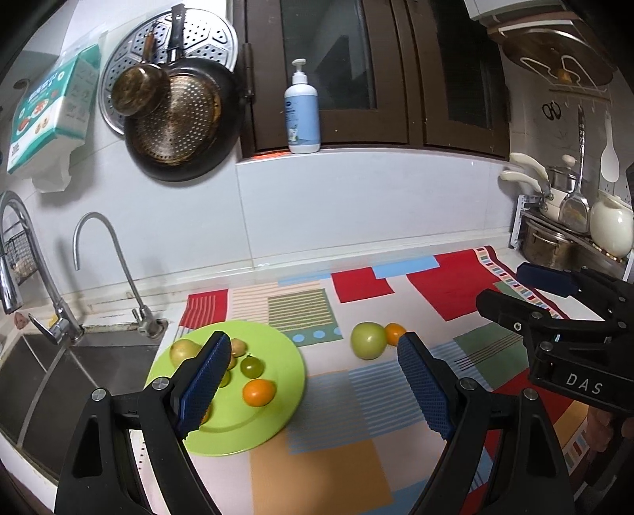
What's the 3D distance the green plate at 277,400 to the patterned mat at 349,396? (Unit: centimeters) 8.4
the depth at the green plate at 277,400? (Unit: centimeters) 24.7
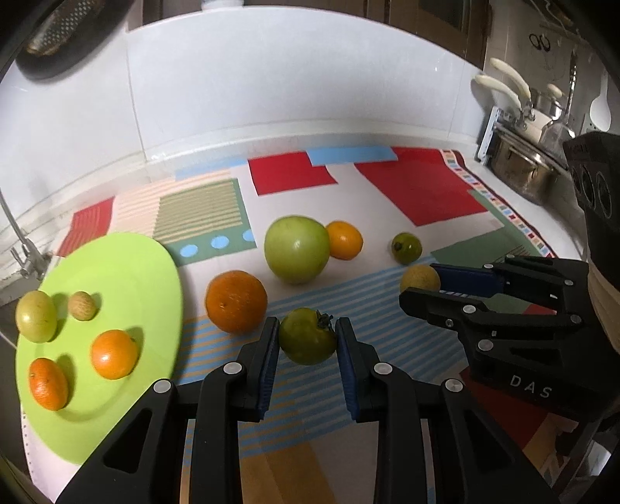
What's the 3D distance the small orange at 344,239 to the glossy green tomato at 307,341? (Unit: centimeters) 10.7
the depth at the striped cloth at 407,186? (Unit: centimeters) 30.6
